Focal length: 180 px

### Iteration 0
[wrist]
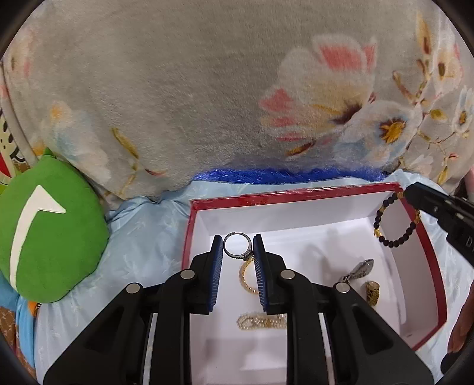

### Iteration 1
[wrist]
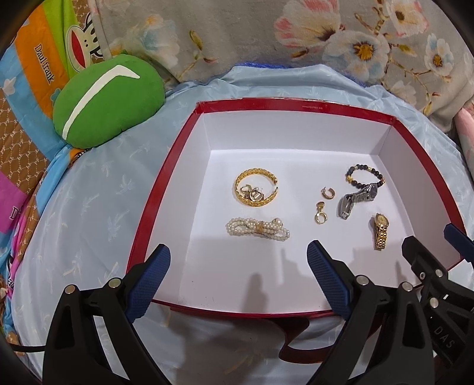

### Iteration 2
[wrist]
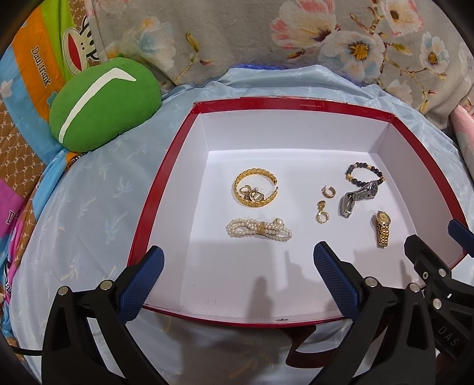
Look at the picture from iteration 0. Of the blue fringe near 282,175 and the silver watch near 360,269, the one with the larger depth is the blue fringe.
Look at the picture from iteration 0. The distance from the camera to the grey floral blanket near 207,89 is 204 millimetres.
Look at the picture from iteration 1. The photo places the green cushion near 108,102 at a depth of 345 millimetres.
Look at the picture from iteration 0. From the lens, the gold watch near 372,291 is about 180 millimetres away.
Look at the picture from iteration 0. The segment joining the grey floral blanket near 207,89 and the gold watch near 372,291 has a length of 364 millimetres.
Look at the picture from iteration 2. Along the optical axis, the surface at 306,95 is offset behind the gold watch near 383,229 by 222 millimetres.
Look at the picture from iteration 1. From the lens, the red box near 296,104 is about 225 millimetres away.
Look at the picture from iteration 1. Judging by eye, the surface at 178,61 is 427 millimetres from the camera.
